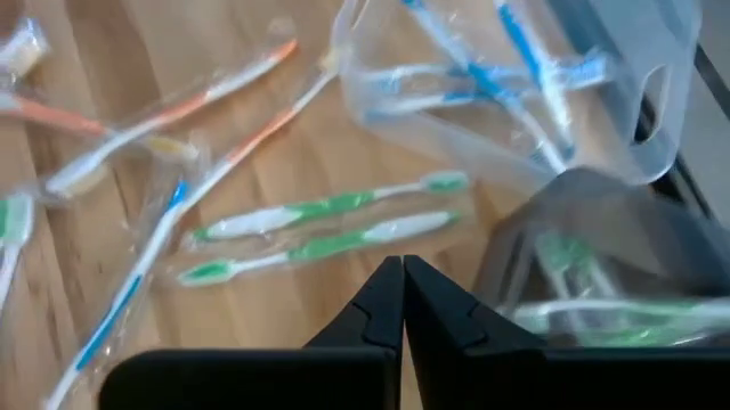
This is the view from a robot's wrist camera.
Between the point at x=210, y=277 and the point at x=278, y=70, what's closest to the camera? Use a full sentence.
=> Checking the point at x=210, y=277 against the point at x=278, y=70, the one with less depth is the point at x=210, y=277.
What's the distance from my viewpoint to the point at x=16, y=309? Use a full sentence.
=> Judging by eye, the point at x=16, y=309 is 21.6 cm from the camera.
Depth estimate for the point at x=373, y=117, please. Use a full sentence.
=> The distance from the camera to the point at x=373, y=117 is 26.1 cm.
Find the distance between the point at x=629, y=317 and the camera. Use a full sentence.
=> In camera coordinates, the point at x=629, y=317 has a depth of 20.4 cm.
